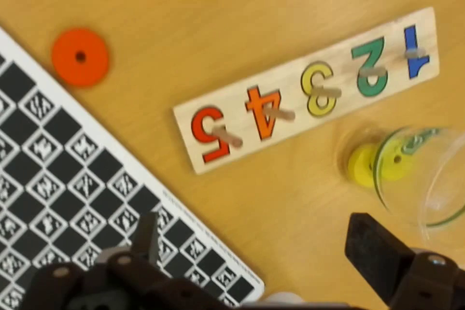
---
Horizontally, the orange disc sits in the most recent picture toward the left.
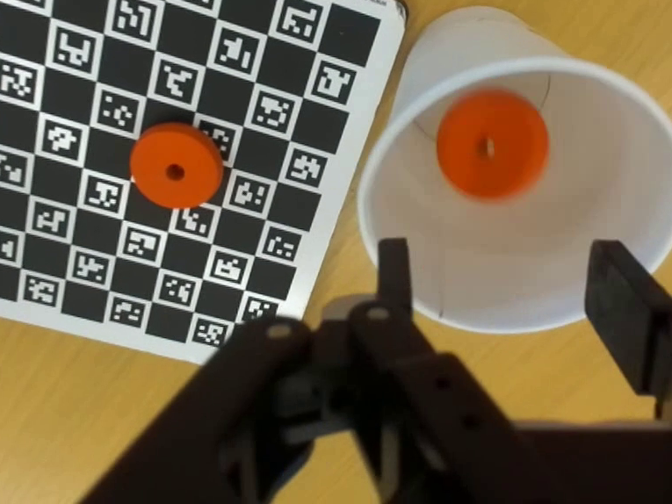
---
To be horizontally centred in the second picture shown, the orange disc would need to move left.
